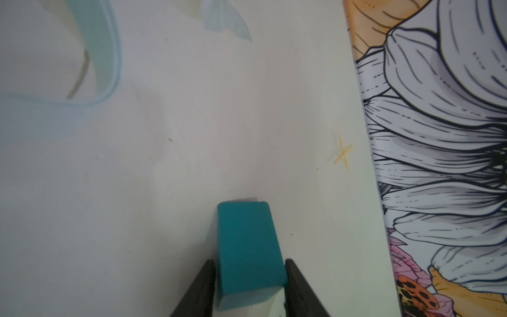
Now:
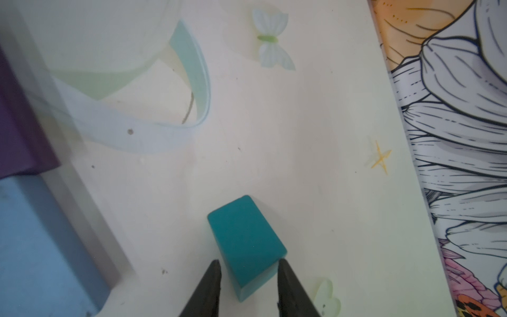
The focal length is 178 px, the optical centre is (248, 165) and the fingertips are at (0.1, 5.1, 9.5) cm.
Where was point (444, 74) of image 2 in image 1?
[405, 68]
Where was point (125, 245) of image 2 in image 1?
out of view
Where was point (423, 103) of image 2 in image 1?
[383, 97]
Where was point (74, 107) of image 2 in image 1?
out of view
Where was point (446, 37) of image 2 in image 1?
[409, 29]
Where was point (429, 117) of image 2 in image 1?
[388, 112]
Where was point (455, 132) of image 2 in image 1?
[409, 128]
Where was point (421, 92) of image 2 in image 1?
[382, 85]
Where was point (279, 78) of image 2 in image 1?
[229, 48]
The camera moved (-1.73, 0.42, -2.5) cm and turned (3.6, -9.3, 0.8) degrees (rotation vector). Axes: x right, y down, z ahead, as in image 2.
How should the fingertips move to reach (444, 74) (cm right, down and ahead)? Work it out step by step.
Same point in image 1: (405, 68)
Lens distortion: small
Corrected for the turn = (405, 68) rotated by (-3.6, 9.3, -0.8) degrees = (456, 64)
Parallax in x = 456 - 444 = 12 px
Pixels from centre = 456 - 248 = 208 px
Depth = (focal length × move right - pixels from centre × move ahead) / parallax = (178 × (-1.73) - 208 × (-2.5)) / 12 = (-307.94 - (-520)) / 12 = 212.06 / 12 = 17.7 cm
Right of the camera ≈ 19.6 cm
Down from the camera ≈ -8.5 cm
Offset = (right, down, depth) - fingertips = (19.6, -8.5, 17.7) - (0.1, 5.1, 9.5) = (19.5, -13.6, 8.2) cm
Is that point where the fingertips would close? no
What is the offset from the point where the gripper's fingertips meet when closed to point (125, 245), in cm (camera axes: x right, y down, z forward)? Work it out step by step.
Same point in image 1: out of view, so can't triangulate
Depth ≈ 8.9 cm
Right of the camera ≈ -6.2 cm
Down from the camera ≈ 3.7 cm
Offset = (right, down, depth) - fingertips = (-6.2, 3.7, 8.9) - (0.1, 5.1, 9.5) = (-6.3, -1.4, -0.6) cm
Is that point where the fingertips would close? no
